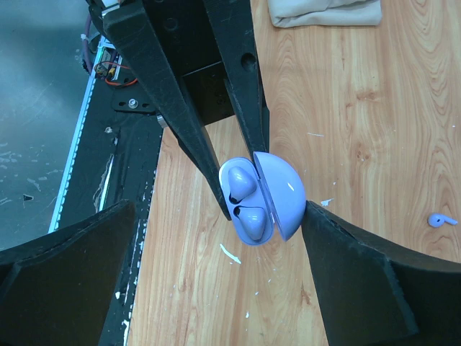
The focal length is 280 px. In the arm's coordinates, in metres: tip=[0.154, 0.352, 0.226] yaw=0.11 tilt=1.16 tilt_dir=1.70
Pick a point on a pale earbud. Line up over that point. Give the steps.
Pale earbud: at (242, 184)
Going straight down, the gripper lands at: (228, 236)
Error right in the picture ≈ 0.013 m
Error up in the picture ≈ 0.011 m
Picture right, in the arm's axes = (cos(yaw), sin(yaw)) = (cos(0.11), sin(0.11)) = (0.994, 0.110)
Picture up, in the arm's axes = (-sin(yaw), cos(yaw)) = (-0.110, 0.994)
Move = error right × picture right + error up × picture up = 0.013 × (0.994, 0.110) + 0.011 × (-0.110, 0.994) = (0.012, 0.012) m
New position = tip + move = (0.154, 0.352) + (0.012, 0.012) = (0.166, 0.364) m
Distance to move = √(0.012² + 0.012²) = 0.017 m
Lined up to begin with (within 0.02 m)? 0.017 < 0.02, so yes
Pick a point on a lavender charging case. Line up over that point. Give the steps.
Lavender charging case: at (279, 194)
Going straight down, the gripper lands at: (228, 236)
Error right in the picture ≈ 0.030 m
Error up in the picture ≈ 0.003 m
Picture right, in the arm's axes = (cos(yaw), sin(yaw)) = (cos(0.11), sin(0.11)) = (0.994, 0.110)
Picture up, in the arm's axes = (-sin(yaw), cos(yaw)) = (-0.110, 0.994)
Move = error right × picture right + error up × picture up = 0.030 × (0.994, 0.110) + 0.003 × (-0.110, 0.994) = (0.029, 0.006) m
New position = tip + move = (0.154, 0.352) + (0.029, 0.006) = (0.183, 0.358) m
Distance to move = √(0.029² + 0.006²) = 0.030 m
Lined up to begin with (within 0.02 m)? 0.030 ≥ 0.02, so no
